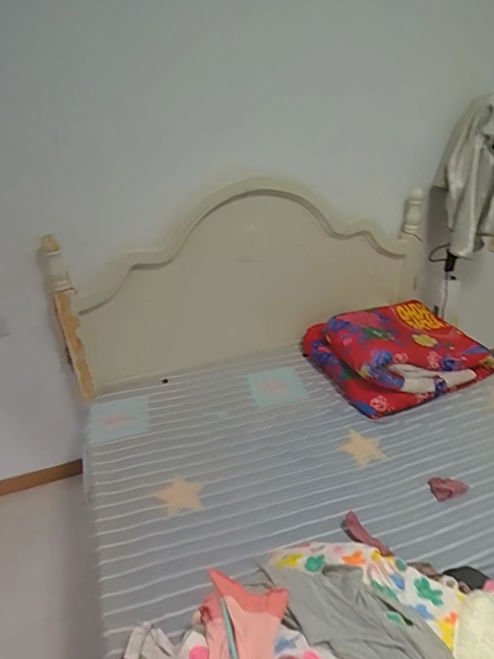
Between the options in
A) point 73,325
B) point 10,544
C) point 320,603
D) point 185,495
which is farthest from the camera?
point 10,544

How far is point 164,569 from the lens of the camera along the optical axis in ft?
3.718

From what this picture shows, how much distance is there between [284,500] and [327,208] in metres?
1.161

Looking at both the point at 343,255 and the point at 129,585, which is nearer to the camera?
the point at 129,585

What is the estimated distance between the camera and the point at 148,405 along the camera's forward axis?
173.6 centimetres

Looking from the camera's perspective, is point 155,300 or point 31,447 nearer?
point 155,300

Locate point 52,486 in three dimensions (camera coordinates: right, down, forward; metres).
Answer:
(-0.864, 0.695, 1.972)

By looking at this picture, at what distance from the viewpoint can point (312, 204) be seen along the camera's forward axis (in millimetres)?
1803

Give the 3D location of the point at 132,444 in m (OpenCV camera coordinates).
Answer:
(-0.403, 0.403, 1.557)

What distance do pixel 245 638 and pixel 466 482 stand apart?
1007mm

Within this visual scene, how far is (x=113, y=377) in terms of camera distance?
6.043 ft

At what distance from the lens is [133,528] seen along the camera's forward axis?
1.242 m

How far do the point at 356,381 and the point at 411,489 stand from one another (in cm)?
43.8

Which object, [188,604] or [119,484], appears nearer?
[188,604]

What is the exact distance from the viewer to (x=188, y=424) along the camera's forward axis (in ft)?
5.364

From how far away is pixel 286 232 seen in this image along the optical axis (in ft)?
5.970

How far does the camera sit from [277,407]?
5.574 feet

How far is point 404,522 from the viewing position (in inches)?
48.54

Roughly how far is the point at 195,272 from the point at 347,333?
2.113 ft

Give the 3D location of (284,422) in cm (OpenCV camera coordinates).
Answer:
(13.7, 33.9, 162.1)

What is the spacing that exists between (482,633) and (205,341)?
1.457 meters

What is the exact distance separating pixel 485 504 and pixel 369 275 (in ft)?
3.538

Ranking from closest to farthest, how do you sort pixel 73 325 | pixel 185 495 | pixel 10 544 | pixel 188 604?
pixel 188 604, pixel 185 495, pixel 73 325, pixel 10 544
